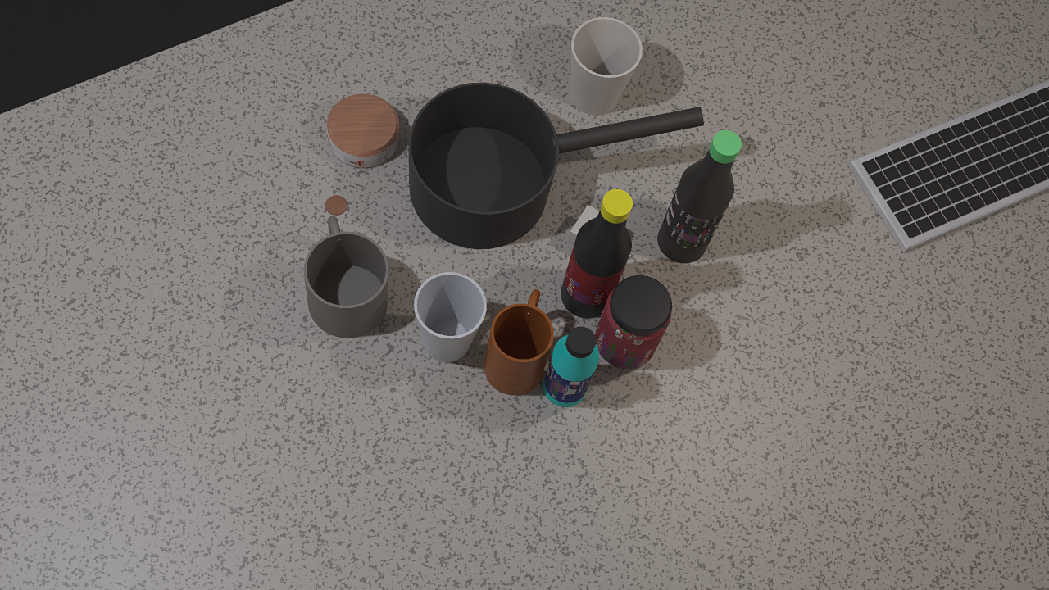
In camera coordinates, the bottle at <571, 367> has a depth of 1.41 m.
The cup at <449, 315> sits 1.52 m from the camera.
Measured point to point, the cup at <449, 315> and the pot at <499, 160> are 0.21 m apart.
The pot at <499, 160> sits 1.62 m from the camera.
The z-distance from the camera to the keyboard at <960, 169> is 1.67 m.
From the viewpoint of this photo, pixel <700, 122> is 1.53 m away.
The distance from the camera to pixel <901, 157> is 1.66 m.
